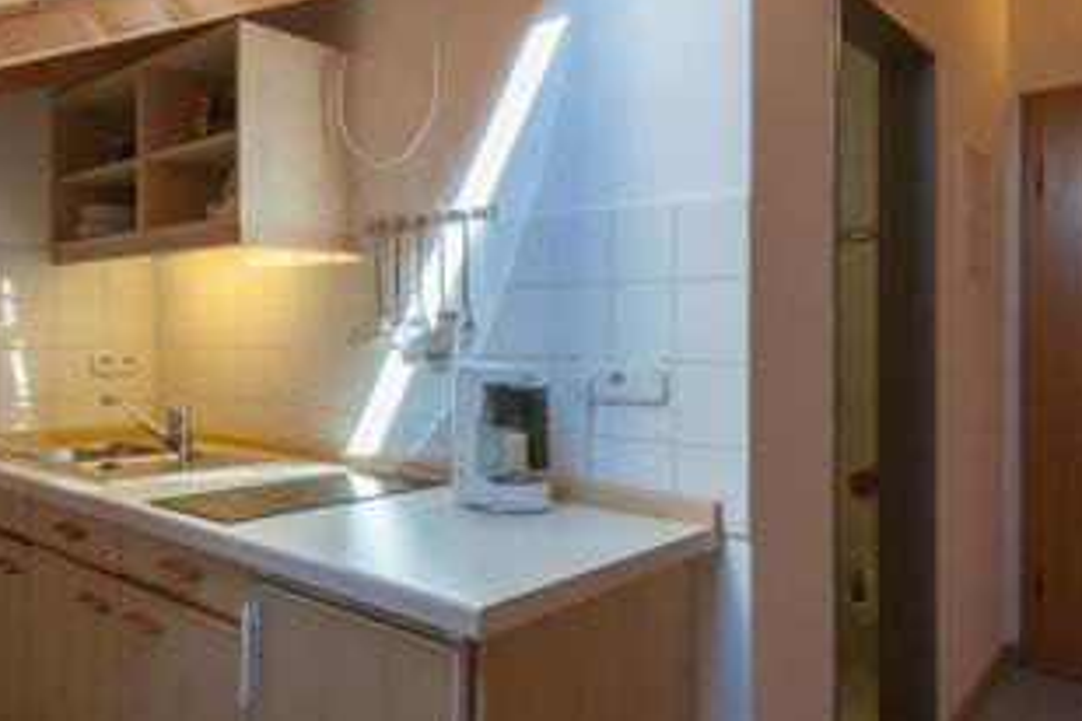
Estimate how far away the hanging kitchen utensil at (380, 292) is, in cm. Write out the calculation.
Edge pixels: (389, 221), (368, 349)
Physical size ≈ 33.6 cm
Apparent size = √((389 − 368)² + (349 − 221)²) = 130 px
Focal length ≈ 860 px
Depth = focal length × physical size ÷ apparent size = 860 × 33.6 ÷ 130 = 222.3 cm
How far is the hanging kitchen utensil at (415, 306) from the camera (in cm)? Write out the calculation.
Edge pixels: (424, 226), (404, 363)
Physical size ≈ 34.3 cm
Apparent size = √((424 − 404)² + (363 − 226)²) = 138 px
Depth = focal length × physical size ÷ apparent size = 860 × 34.3 ÷ 138 = 213.8 cm
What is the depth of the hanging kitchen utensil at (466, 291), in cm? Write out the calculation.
Edge pixels: (466, 217), (467, 349)
Physical size ≈ 31.0 cm
Apparent size = √((467 − 466)² + (349 − 217)²) = 132 px
Depth = focal length × physical size ÷ apparent size = 860 × 31.0 ÷ 132 = 202.0 cm
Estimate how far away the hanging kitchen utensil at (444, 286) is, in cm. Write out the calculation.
Edge pixels: (452, 216), (439, 366)
Physical size ≈ 36.1 cm
Apparent size = √((452 − 439)² + (366 − 216)²) = 151 px
Depth = focal length × physical size ÷ apparent size = 860 × 36.1 ÷ 151 = 205.6 cm
